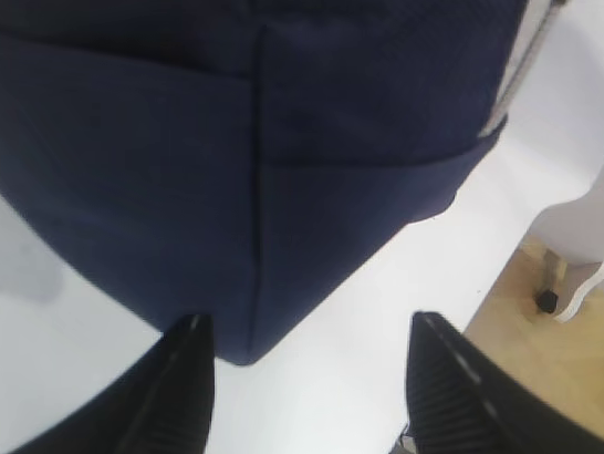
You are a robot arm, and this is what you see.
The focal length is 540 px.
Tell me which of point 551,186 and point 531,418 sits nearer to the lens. point 531,418
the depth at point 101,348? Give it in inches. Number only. 10.0
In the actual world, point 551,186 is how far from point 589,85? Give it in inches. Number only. 4.4
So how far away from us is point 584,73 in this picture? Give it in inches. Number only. 17.6
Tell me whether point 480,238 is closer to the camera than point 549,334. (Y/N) Y
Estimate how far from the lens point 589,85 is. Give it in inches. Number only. 17.5
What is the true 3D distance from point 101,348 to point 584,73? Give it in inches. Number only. 16.5
